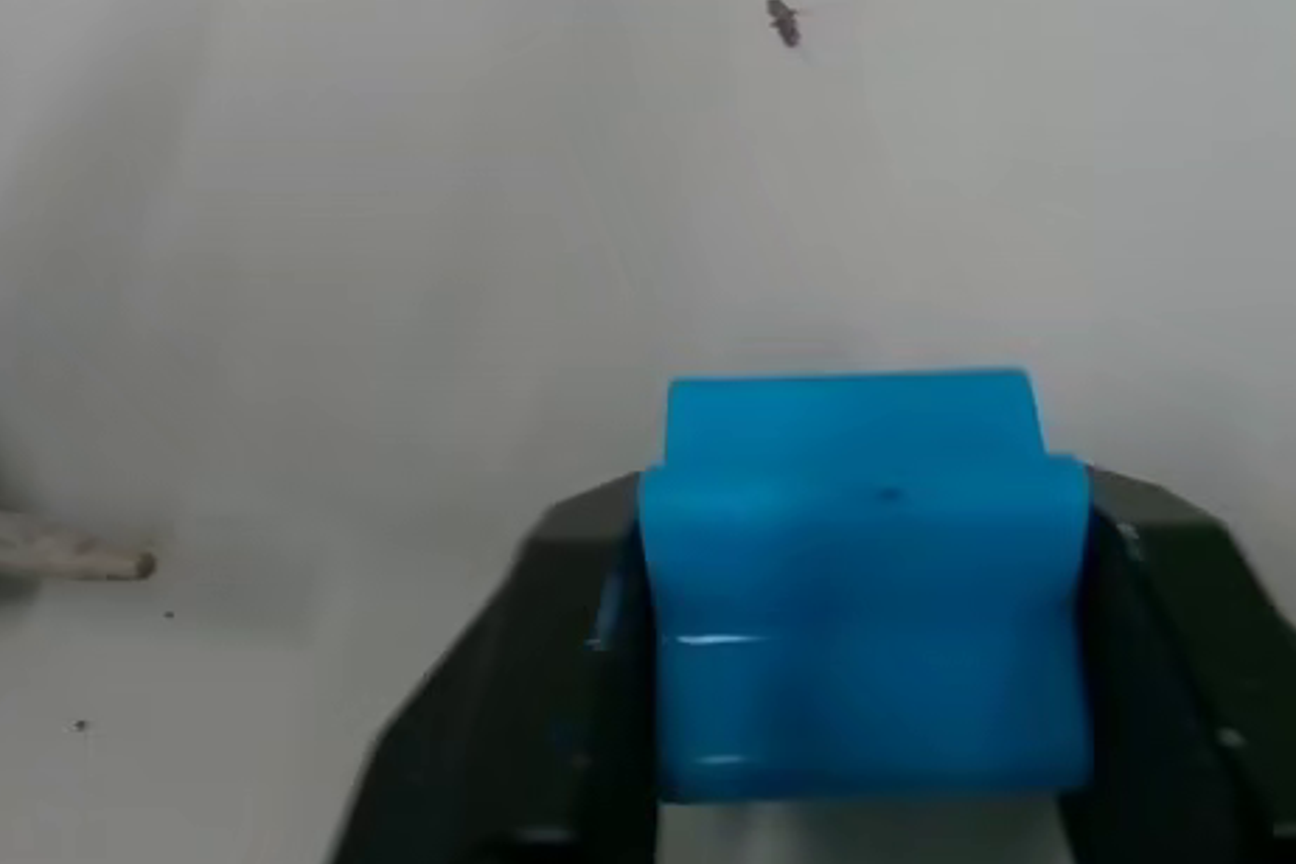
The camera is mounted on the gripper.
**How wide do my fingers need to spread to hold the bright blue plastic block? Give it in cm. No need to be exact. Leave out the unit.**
3

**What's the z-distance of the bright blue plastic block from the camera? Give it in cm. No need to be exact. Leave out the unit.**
8

